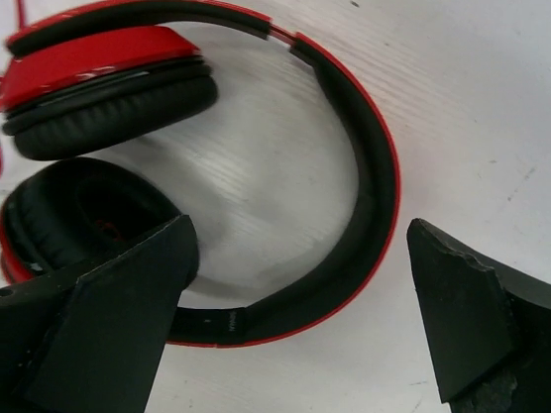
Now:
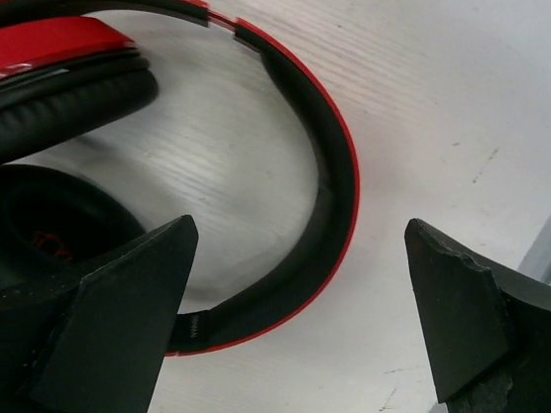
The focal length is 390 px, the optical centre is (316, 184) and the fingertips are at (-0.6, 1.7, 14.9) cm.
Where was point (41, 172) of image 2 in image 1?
[109, 166]
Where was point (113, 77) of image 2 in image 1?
[184, 81]
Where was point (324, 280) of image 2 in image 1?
[360, 285]
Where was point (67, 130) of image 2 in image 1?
[135, 128]
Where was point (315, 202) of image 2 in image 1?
[353, 209]
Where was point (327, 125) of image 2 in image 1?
[373, 135]
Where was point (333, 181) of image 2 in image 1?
[375, 189]
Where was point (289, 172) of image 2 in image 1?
[330, 180]
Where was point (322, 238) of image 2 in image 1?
[360, 244]
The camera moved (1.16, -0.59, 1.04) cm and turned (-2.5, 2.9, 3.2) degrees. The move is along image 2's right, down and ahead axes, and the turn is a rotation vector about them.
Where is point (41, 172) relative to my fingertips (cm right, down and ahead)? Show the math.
Same point in image 1: (109, 166)
Lens distortion: small
With the camera's turn undone = (109, 166) rotated by (2.5, -2.9, -3.2) degrees = (81, 161)
Parallax in x = 81 - 41 = 40 px
Pixels from centre = 81 - 316 = -235 px
Depth = (focal length * move right - pixels from centre * move ahead) / parallax = (390 * 1.16 - (-235) * 1.04) / 40 = (452.4 - (-244.4)) / 40 = 696.8 / 40 = 17.4 cm
Right of the camera: about -12.5 cm
Down from the camera: about -0.5 cm
From the fingertips = (right, down, depth) - fingertips = (-12.5, -0.5, 17.4) - (-0.6, 1.7, 14.9) = (-11.9, -2.2, 2.5) cm
Between the fingers? no
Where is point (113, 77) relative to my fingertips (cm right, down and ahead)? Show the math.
Same point in image 1: (184, 81)
Lens distortion: small
With the camera's turn undone = (184, 81) rotated by (2.5, -2.9, -3.2) degrees = (154, 69)
Parallax in x = 154 - 113 = 41 px
Pixels from centre = 154 - 316 = -162 px
Depth = (focal length * move right - pixels from centre * move ahead) / parallax = (390 * 1.16 - (-162) * 1.04) / 41 = (452.4 - (-168.48)) / 41 = 620.88 / 41 = 15.1 cm
Right of the camera: about -8.0 cm
Down from the camera: about -4.2 cm
From the fingertips = (right, down, depth) - fingertips = (-8.0, -4.2, 15.1) - (-0.6, 1.7, 14.9) = (-7.4, -5.9, 0.2) cm
Between the fingers? no
